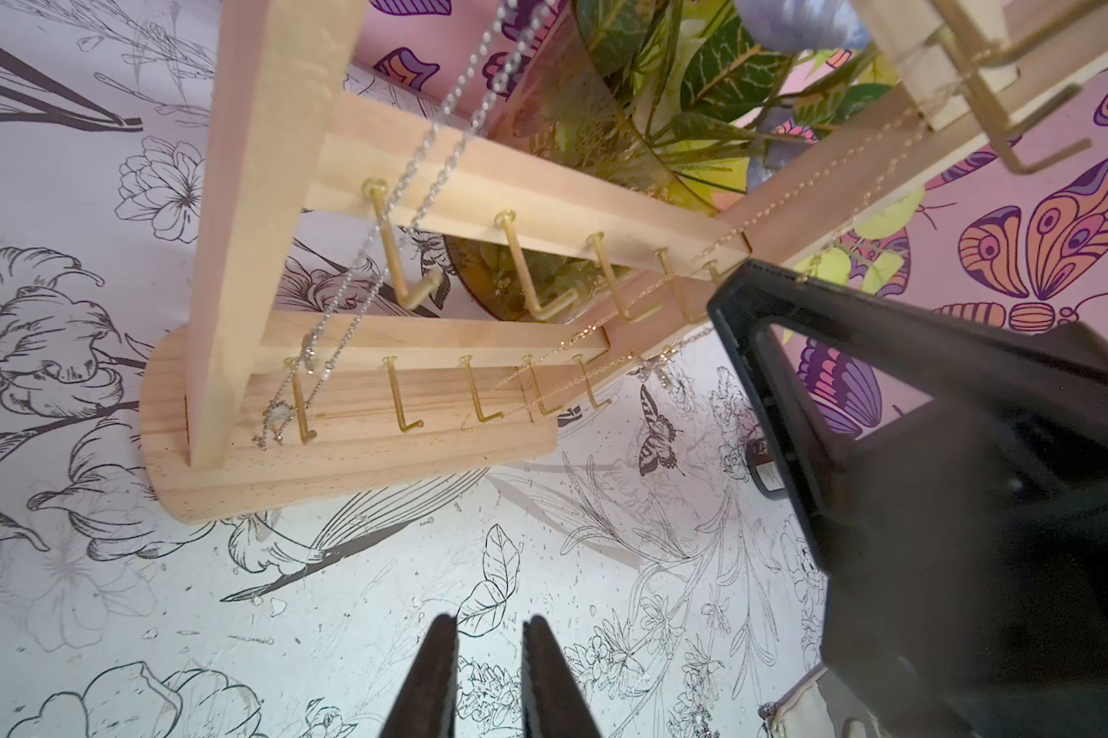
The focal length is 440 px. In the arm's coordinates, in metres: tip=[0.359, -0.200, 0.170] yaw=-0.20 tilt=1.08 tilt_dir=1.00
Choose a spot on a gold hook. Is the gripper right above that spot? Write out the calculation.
Gold hook: pixel (464, 356)
Spot straight below the gripper: (494, 640)
Error right in the picture ≈ 0.028 m, ignoring height (the point only appears left of the landing spot because of the viewpoint)
Error up in the picture ≈ 0.113 m
Picture right, in the arm's axes = (cos(yaw), sin(yaw)) = (cos(-0.20), sin(-0.20)) = (0.980, -0.199)
Picture up, in the arm's axes = (-sin(yaw), cos(yaw)) = (0.199, 0.980)
Move = error right × picture right + error up × picture up = 0.028 × (0.980, -0.199) + 0.113 × (0.199, 0.980) = (0.050, 0.105) m
New position = tip + move = (0.359, -0.200) + (0.050, 0.105) = (0.409, -0.095) m
Length of the move = √(0.050² + 0.105²) = 0.116 m
Lined up (within 0.02 m)? 0.116 ≥ 0.02, so no
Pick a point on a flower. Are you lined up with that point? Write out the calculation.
Flower: pixel (160, 177)
Spot straight below the gripper: (494, 640)
Error right in the picture ≈ -0.122 m
Error up in the picture ≈ 0.216 m
Picture right, in the arm's axes = (cos(yaw), sin(yaw)) = (cos(-0.20), sin(-0.20)) = (0.980, -0.199)
Picture up, in the arm's axes = (-sin(yaw), cos(yaw)) = (0.199, 0.980)
Move = error right × picture right + error up × picture up = -0.122 × (0.980, -0.199) + 0.216 × (0.199, 0.980) = (-0.077, 0.236) m
New position = tip + move = (0.359, -0.200) + (-0.077, 0.236) = (0.282, 0.036) m
Length of the move = √((-0.077)² + 0.236²) = 0.248 m
Lined up (within 0.02 m)? 0.248 ≥ 0.02, so no
